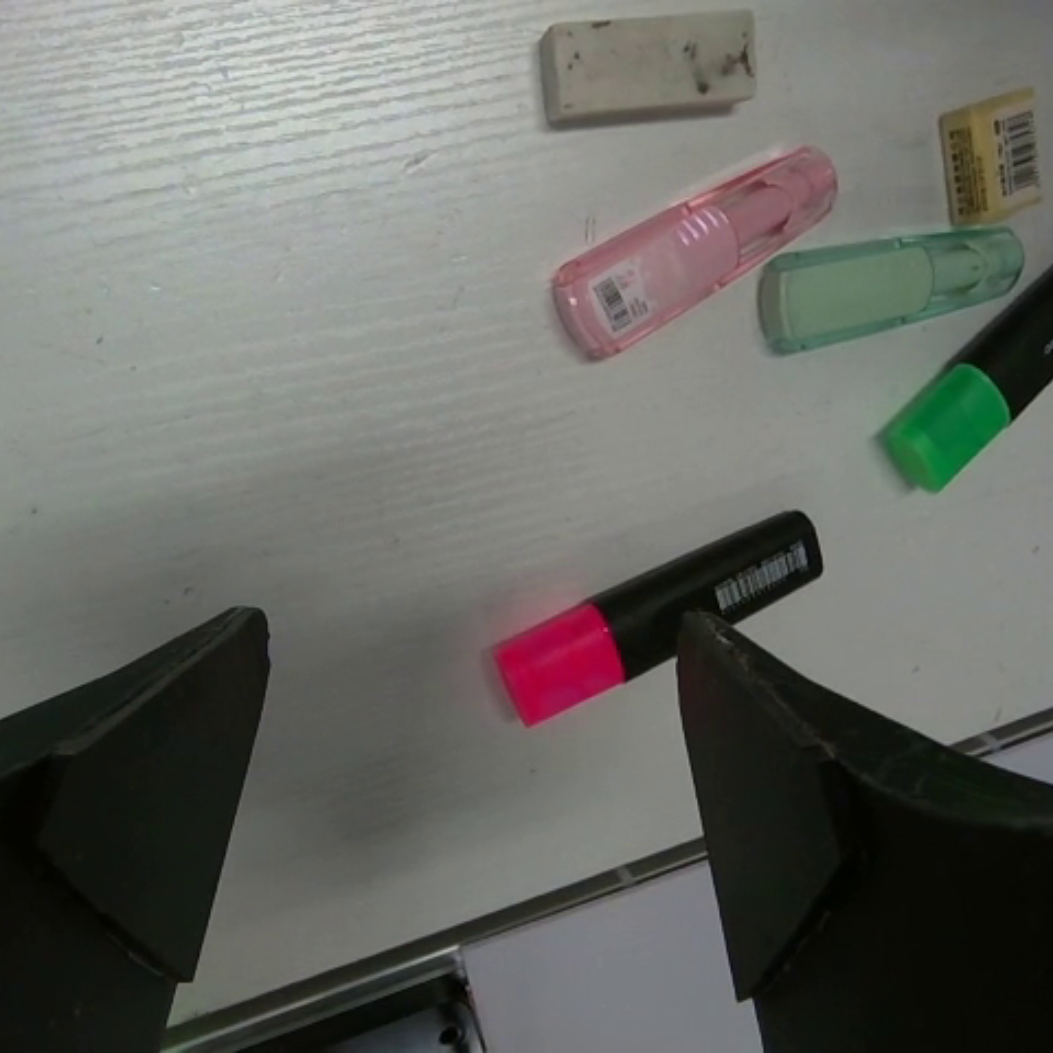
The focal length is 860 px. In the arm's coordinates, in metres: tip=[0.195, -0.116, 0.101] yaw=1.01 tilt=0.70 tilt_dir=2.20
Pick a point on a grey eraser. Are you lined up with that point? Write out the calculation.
Grey eraser: at (615, 66)
Going straight down, the gripper lands at: (381, 517)
Gap right in the image ≈ 0.059 m
Gap up in the image ≈ 0.113 m
Image right, in the arm's axes = (cos(yaw), sin(yaw)) = (cos(1.01), sin(1.01)) = (0.532, 0.847)
Image up, in the arm's axes = (-sin(yaw), cos(yaw)) = (-0.847, 0.532)
Move = gap right × image right + gap up × image up = 0.059 × (0.532, 0.847) + 0.113 × (-0.847, 0.532) = (-0.064, 0.110) m
New position = tip + move = (0.195, -0.116) + (-0.064, 0.110) = (0.131, -0.006) m
Length of the move = √((-0.064)² + 0.110²) = 0.127 m
Lined up (within 0.02 m)? 0.127 ≥ 0.02, so no
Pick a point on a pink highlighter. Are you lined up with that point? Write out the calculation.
Pink highlighter: at (615, 295)
Going straight down, the gripper lands at: (381, 517)
Gap right in the image ≈ 0.060 m
Gap up in the image ≈ 0.058 m
Image right, in the arm's axes = (cos(yaw), sin(yaw)) = (cos(1.01), sin(1.01)) = (0.532, 0.847)
Image up, in the arm's axes = (-sin(yaw), cos(yaw)) = (-0.847, 0.532)
Move = gap right × image right + gap up × image up = 0.060 × (0.532, 0.847) + 0.058 × (-0.847, 0.532) = (-0.017, 0.082) m
New position = tip + move = (0.195, -0.116) + (-0.017, 0.082) = (0.178, -0.034) m
Length of the move = √((-0.017)² + 0.082²) = 0.084 m
Lined up (within 0.02 m)? 0.084 ≥ 0.02, so no
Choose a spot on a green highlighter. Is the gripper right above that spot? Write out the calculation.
Green highlighter: at (825, 297)
Going straight down, the gripper lands at: (381, 517)
Gap right in the image ≈ 0.125 m
Gap up in the image ≈ 0.058 m
Image right, in the arm's axes = (cos(yaw), sin(yaw)) = (cos(1.01), sin(1.01)) = (0.532, 0.847)
Image up, in the arm's axes = (-sin(yaw), cos(yaw)) = (-0.847, 0.532)
Move = gap right × image right + gap up × image up = 0.125 × (0.532, 0.847) + 0.058 × (-0.847, 0.532) = (0.017, 0.137) m
New position = tip + move = (0.195, -0.116) + (0.017, 0.137) = (0.212, 0.021) m
Length of the move = √(0.017² + 0.137²) = 0.138 m
Lined up (within 0.02 m)? 0.138 ≥ 0.02, so no
